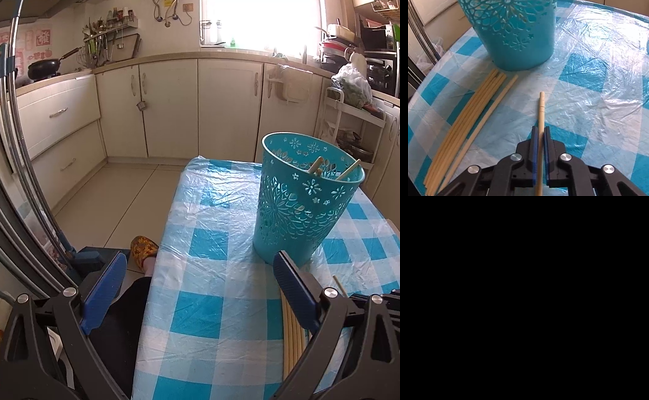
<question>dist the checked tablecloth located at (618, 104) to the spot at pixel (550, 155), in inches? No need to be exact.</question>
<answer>approx 4 inches</answer>
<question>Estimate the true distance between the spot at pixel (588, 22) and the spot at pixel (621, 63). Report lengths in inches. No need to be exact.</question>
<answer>Around 5 inches, point to point.</answer>
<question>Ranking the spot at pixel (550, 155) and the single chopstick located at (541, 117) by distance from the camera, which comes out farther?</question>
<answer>The single chopstick located at (541, 117) is deeper.</answer>
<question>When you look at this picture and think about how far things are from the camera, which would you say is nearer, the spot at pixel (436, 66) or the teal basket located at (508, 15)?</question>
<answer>The teal basket located at (508, 15) is the nearer one.</answer>
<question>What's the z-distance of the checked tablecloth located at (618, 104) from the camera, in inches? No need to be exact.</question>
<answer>Depth: 5 inches.</answer>
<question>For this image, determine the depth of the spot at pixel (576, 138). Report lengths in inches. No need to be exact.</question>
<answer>Around 5 inches.</answer>
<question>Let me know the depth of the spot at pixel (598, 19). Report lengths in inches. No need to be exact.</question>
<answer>9 inches or so.</answer>
